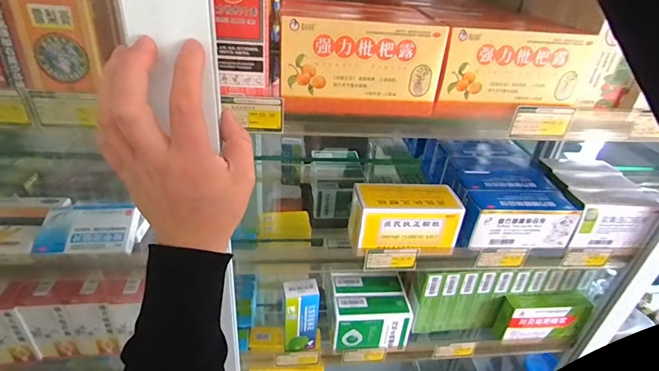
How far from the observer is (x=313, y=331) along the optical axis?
605 millimetres

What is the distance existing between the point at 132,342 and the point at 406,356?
1.562 feet

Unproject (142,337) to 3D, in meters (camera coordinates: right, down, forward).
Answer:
(-0.145, 0.118, 0.301)

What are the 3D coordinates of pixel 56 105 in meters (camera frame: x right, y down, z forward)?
(-0.257, -0.075, 0.365)

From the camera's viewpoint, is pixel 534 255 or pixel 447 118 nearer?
pixel 447 118

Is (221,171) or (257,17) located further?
(257,17)

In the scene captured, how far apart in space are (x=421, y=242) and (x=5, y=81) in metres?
0.478

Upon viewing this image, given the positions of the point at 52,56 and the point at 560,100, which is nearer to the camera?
the point at 52,56

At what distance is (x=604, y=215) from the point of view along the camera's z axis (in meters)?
0.531

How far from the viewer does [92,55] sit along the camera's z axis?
1.142 ft

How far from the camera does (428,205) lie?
19.75 inches

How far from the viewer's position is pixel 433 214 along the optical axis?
1.630 ft

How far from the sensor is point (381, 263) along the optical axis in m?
0.525

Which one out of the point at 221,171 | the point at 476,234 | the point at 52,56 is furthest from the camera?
the point at 476,234

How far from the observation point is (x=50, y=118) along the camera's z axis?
0.371 meters

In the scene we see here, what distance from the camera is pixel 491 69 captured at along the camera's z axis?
399 mm

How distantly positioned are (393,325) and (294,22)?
46.3cm

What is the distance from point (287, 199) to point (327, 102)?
1369 millimetres

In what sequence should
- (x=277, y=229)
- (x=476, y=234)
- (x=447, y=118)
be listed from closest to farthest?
(x=447, y=118), (x=476, y=234), (x=277, y=229)

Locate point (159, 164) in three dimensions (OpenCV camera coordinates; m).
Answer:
(-0.117, -0.014, 0.268)

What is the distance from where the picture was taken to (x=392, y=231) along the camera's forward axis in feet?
1.645

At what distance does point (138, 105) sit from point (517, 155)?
22.68 inches

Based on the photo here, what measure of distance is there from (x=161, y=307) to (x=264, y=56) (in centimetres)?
24.0
